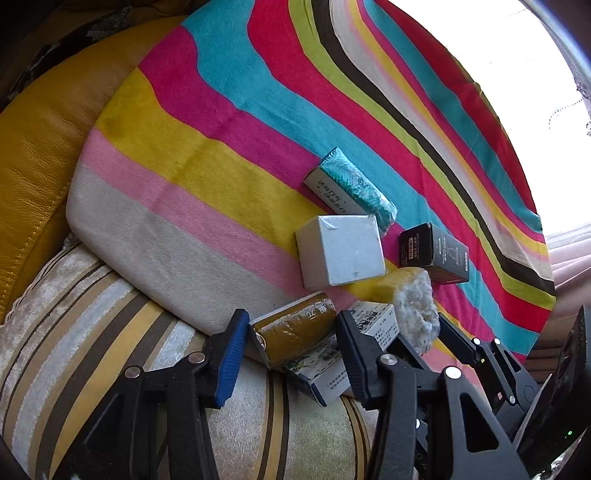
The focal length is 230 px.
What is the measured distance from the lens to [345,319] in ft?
0.337

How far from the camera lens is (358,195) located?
149 mm

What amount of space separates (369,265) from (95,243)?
168 mm

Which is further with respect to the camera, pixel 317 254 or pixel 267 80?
pixel 267 80

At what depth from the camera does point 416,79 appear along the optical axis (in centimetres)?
31.1

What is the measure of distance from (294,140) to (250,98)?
0.057 meters

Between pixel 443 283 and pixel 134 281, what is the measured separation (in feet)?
0.878

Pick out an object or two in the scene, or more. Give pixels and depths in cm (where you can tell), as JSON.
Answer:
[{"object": "striped velvet cushion", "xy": [81, 332]}, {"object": "rainbow-striped cloth", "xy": [229, 122], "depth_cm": 14.9}, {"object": "gold-brown packet", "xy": [296, 332], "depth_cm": 10.5}, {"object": "yellow leather sofa", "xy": [41, 137]}, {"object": "white printed box", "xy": [330, 368], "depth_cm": 10.4}]

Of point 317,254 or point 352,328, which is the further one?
point 317,254

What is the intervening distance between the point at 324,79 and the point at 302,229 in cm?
20.2

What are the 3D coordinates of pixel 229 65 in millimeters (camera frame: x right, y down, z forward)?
(-52, -161, 138)

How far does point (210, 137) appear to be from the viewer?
0.141 m

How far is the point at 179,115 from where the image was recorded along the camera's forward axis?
0.128 meters

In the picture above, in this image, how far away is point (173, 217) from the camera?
12.2 centimetres

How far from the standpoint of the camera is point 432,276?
7.22 inches

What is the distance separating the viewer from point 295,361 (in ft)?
0.356

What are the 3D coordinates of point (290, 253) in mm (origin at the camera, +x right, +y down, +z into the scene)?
(0, -2, 149)

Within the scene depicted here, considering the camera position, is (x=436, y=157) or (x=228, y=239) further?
(x=436, y=157)
